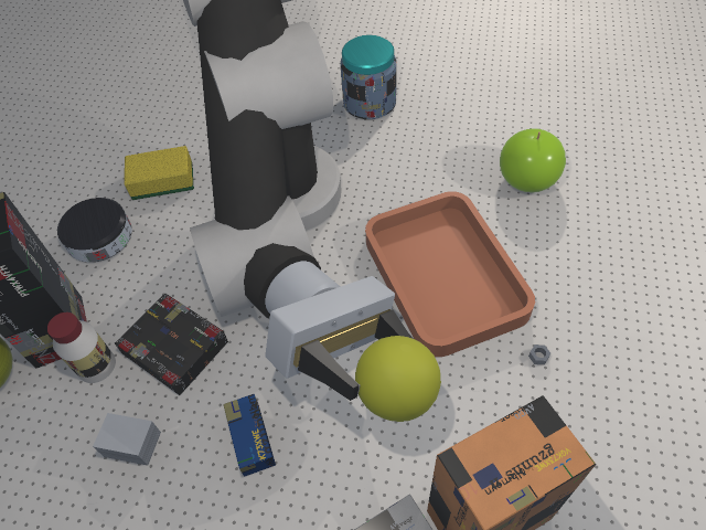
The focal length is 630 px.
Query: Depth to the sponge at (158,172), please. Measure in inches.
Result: Approximately 33.0 inches.
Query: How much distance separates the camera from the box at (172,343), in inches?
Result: Approximately 27.3 inches.
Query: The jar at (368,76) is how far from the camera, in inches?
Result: Approximately 34.0 inches.
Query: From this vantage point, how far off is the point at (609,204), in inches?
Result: Approximately 32.0 inches.
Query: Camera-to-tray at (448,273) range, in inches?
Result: Approximately 29.9 inches.
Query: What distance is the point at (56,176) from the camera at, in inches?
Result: Approximately 35.1 inches.
